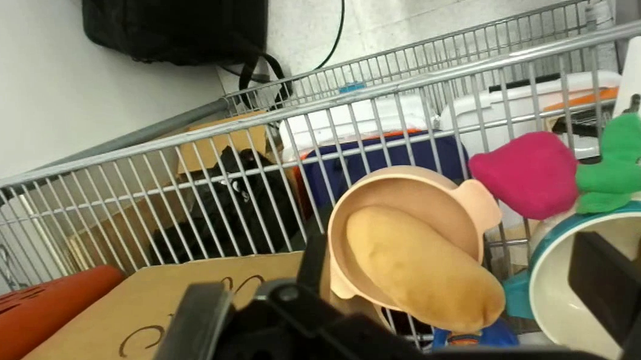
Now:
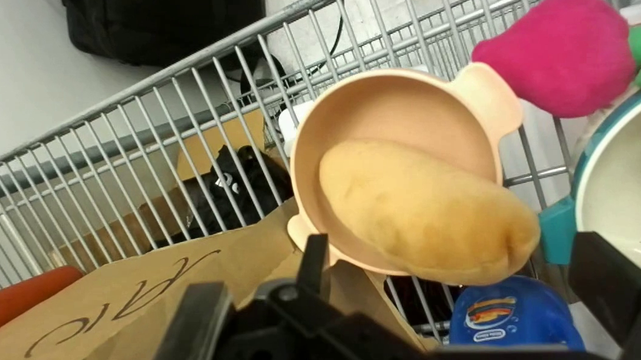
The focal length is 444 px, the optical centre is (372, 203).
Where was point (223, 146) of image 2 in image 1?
[227, 147]
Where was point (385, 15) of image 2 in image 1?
[381, 31]
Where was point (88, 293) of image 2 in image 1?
[144, 299]
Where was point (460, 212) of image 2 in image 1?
[453, 284]
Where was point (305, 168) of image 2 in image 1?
[338, 225]
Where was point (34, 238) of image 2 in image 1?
[61, 229]
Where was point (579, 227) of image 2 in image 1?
[530, 296]
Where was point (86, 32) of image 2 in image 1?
[103, 28]
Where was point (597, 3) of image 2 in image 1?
[558, 147]
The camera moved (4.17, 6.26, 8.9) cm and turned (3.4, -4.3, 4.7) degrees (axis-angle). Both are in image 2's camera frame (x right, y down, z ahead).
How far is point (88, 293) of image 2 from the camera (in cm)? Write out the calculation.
In image 1: (144, 299)
Lens distortion: small
Without the rotation = (144, 299) rotated by (-3.4, 4.3, -4.7) degrees = (191, 340)
Disparity in x = 191 − 88 = 103 px
Pixels from centre = 191 − 372 = -181 px
Depth = (focal length × move right − pixels from centre × move ahead) / disparity = (444 × 4.17 − (-181) × 8.9) / 103 = (1851.48 − (-1610.9)) / 103 = 3462.38 / 103 = 33.6 cm
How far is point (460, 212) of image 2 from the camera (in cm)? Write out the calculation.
In image 1: (453, 284)
Lens distortion: small
Without the rotation = (453, 284) rotated by (-3.4, 4.3, -4.7) degrees = (497, 305)
Disparity in y = 305 − 212 = 93 px
Pixels from centre = 305 − 203 = 102 px
Depth = (focal length × move down − pixels from centre × move ahead) / disparity = (444 × 6.26 − 102 × 8.9) / 93 = (2779.44 − 907.8) / 93 = 1871.64 / 93 = 20.1 cm
